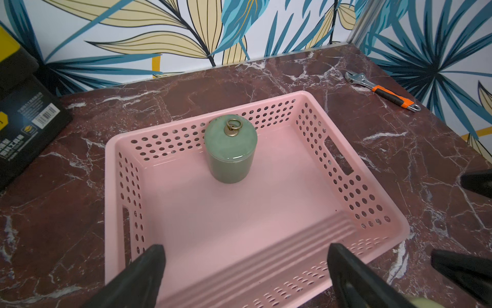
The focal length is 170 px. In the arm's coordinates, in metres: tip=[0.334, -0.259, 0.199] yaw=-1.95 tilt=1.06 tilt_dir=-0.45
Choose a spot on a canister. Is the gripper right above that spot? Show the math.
Canister: pixel (230, 152)
Going straight down, the gripper lands at: (230, 265)
Offset right in the picture ≈ -0.010 m
Offset up in the picture ≈ 0.122 m
Picture right, in the arm's axes = (cos(yaw), sin(yaw)) = (cos(-1.95), sin(-1.95)) = (-0.370, -0.929)
Picture up, in the arm's axes = (-sin(yaw), cos(yaw)) = (0.929, -0.370)
Move = offset right × picture right + offset up × picture up = -0.010 × (-0.370, -0.929) + 0.122 × (0.929, -0.370) = (0.117, -0.036) m
Goal = tip + move = (0.334, -0.259) + (0.117, -0.036) = (0.451, -0.295) m
Length of the move = √(0.117² + (-0.036)²) = 0.122 m
Lined up (within 0.02 m)? 0.122 ≥ 0.02, so no
